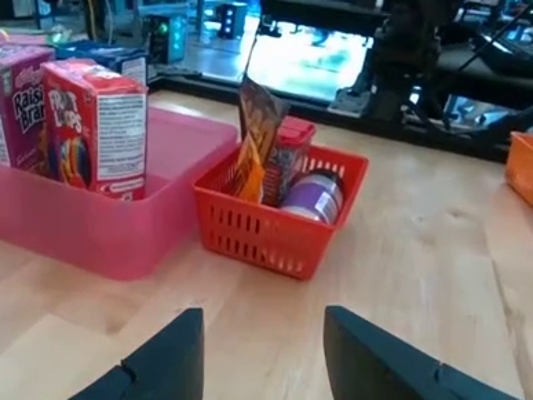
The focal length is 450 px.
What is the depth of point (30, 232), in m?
0.322
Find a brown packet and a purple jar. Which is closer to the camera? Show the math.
Brown packet: pixel (263, 109), depth ≈ 29.8 cm
Purple jar: pixel (316, 197), depth ≈ 34.8 cm
Comparison: 29.8 < 34.8
Closer to the camera: brown packet
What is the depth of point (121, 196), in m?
0.311
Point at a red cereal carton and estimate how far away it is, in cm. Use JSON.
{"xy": [95, 100], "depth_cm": 27.1}
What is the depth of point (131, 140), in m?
0.295
